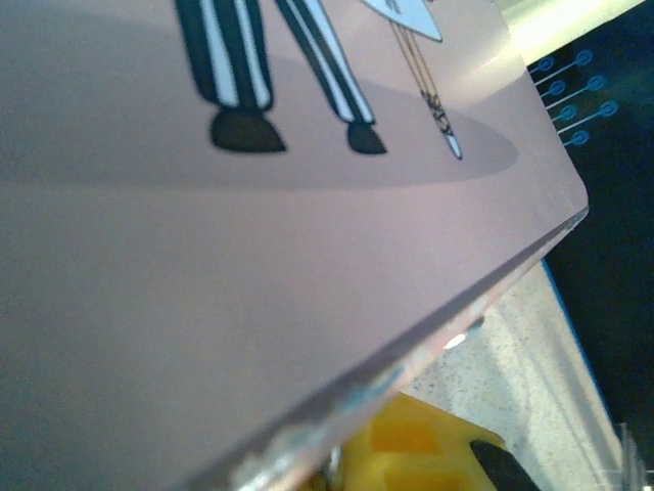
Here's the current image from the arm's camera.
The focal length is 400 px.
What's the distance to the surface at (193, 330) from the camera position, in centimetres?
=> 4.9 centimetres
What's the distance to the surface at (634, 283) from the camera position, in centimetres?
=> 49.0 centimetres
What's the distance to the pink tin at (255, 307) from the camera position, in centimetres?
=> 5.5 centimetres
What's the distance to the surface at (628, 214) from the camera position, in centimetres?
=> 48.8 centimetres
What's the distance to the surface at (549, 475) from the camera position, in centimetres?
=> 27.4 centimetres
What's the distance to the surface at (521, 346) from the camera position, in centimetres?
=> 32.4 centimetres
